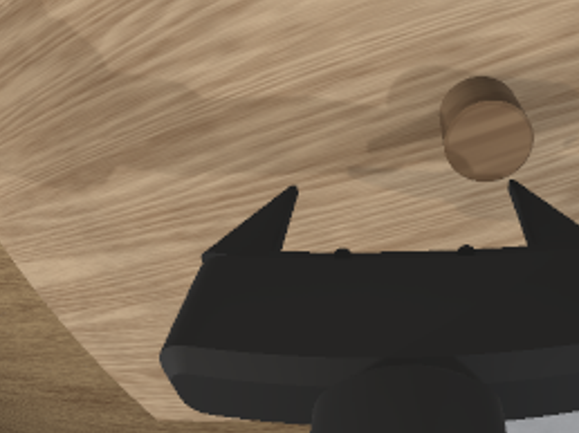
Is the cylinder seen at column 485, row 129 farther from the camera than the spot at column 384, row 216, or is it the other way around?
spot at column 384, row 216
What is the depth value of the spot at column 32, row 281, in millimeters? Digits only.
304
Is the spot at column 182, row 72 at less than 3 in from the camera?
no
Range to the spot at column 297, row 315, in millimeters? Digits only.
111
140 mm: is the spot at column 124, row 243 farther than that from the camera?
yes
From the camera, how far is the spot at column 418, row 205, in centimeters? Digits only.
19.8
